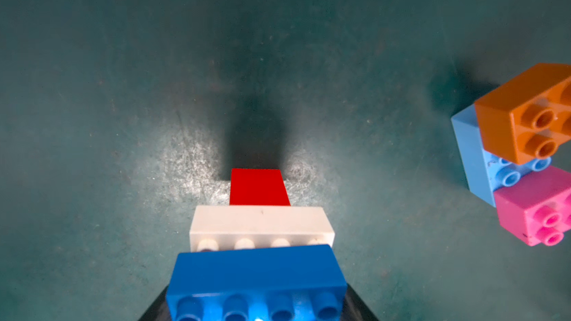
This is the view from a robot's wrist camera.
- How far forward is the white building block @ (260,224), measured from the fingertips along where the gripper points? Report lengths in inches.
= 0.7
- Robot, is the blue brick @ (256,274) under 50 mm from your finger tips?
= Yes
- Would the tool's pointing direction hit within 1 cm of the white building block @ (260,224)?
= No
